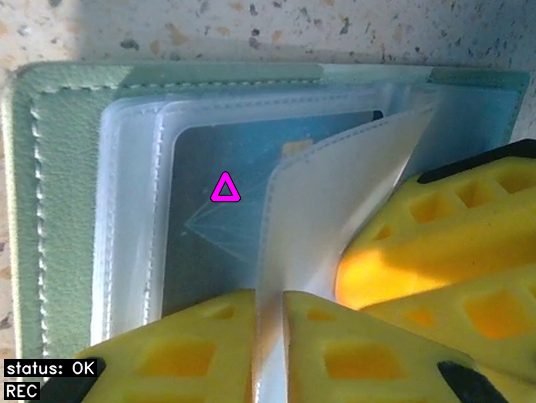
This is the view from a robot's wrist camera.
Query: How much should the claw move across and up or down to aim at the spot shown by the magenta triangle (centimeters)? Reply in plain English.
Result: Getting the TCP in line with the spot shown by the magenta triangle takes 0.9 cm left and 2.9 cm up.
